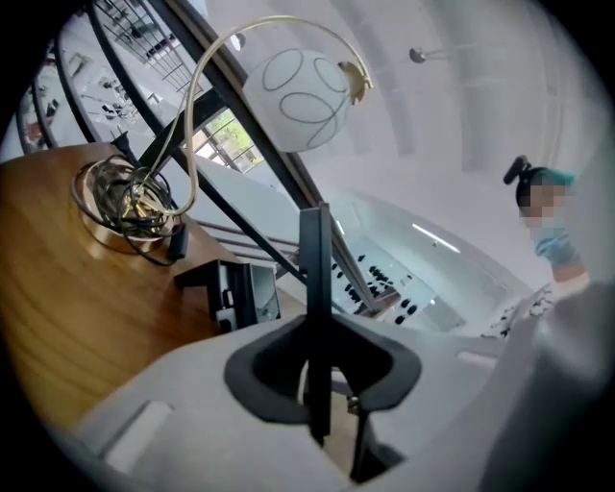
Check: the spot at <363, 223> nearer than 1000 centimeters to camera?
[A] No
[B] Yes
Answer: B
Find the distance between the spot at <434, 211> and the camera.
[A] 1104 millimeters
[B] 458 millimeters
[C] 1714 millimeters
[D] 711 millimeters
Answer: C
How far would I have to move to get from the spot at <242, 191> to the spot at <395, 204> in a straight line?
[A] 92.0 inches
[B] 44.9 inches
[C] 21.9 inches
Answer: A
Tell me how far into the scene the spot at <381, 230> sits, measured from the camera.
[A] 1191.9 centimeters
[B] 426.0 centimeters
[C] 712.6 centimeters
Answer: B
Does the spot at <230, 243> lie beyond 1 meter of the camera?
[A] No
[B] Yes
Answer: B
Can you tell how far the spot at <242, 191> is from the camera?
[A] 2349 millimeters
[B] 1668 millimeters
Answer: B
